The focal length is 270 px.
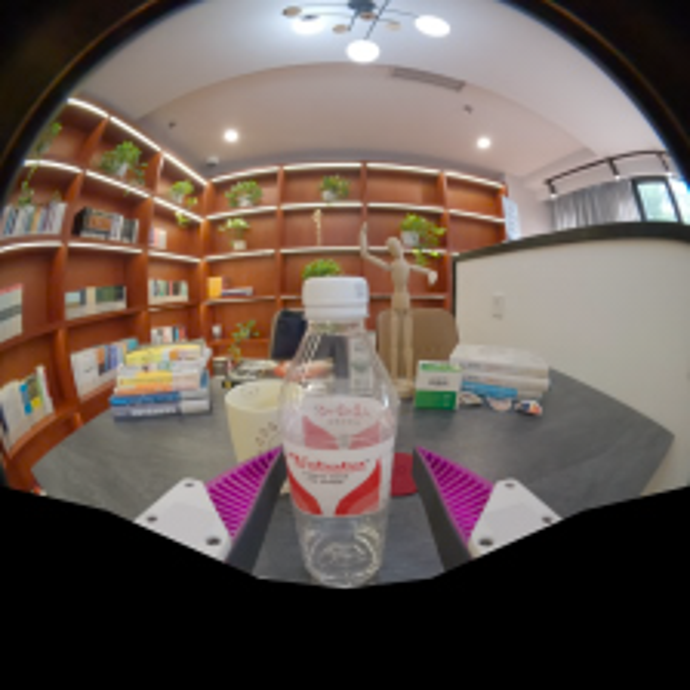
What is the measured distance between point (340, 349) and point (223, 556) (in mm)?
97

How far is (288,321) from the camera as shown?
1.164 m

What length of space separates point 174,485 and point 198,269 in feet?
8.546

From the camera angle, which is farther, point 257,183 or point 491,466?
point 257,183

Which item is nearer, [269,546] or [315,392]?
[315,392]

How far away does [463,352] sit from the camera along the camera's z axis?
1.895 ft

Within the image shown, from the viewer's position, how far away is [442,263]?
2.427 m

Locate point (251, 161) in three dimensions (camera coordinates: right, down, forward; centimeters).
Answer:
(-94.5, -181.4, 209.7)

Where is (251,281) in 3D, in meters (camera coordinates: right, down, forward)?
(-0.943, -0.617, 2.514)

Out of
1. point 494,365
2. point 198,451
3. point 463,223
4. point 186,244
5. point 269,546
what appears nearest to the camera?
point 269,546

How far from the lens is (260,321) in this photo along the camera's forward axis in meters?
2.613

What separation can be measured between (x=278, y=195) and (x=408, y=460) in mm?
2476

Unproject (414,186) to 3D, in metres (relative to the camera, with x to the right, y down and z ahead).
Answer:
(0.694, -1.604, 2.342)

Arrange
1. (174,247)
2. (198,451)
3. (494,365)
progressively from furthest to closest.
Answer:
(174,247) > (494,365) > (198,451)

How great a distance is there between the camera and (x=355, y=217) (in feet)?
7.820

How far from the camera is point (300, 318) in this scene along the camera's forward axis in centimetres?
116.5

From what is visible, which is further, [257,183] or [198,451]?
[257,183]

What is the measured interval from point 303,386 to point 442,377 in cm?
39.9

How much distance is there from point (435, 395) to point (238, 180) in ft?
9.105

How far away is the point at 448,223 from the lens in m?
2.248

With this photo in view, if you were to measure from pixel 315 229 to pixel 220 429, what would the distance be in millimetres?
2361

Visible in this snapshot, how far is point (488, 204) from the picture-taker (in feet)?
7.718

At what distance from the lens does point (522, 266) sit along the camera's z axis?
797mm
